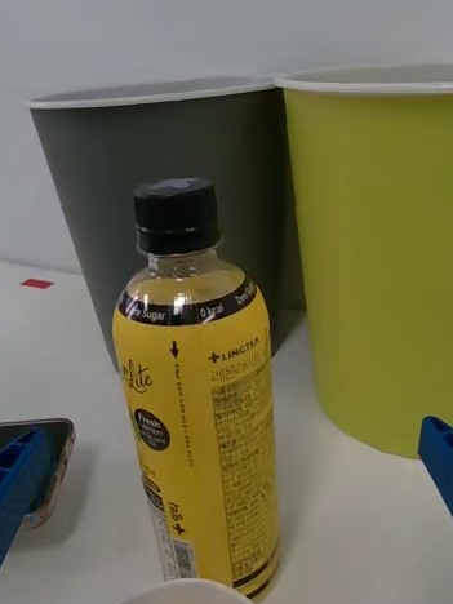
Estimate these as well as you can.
<question>Give the depth of the spot at pixel (325,285) relative to the camera.</question>
<answer>30.5 centimetres.</answer>
<question>Need depth of the spot at pixel (80,281) from the camera.</question>
<answer>63.5 centimetres.</answer>
<question>Nearer to camera: the spot at pixel (435,527), or the spot at pixel (159,204)?</question>
<answer>The spot at pixel (159,204).</answer>
<question>Depth of the spot at pixel (112,311) from the viewer?</question>
<answer>39.8 centimetres.</answer>
<question>I'd like the distance from the camera to the spot at pixel (137,543).</question>
<answer>29.1 centimetres.</answer>
<question>How far does the spot at pixel (217,386) sit from the spot at pixel (325,285)?</question>
<answer>14.2 centimetres.</answer>
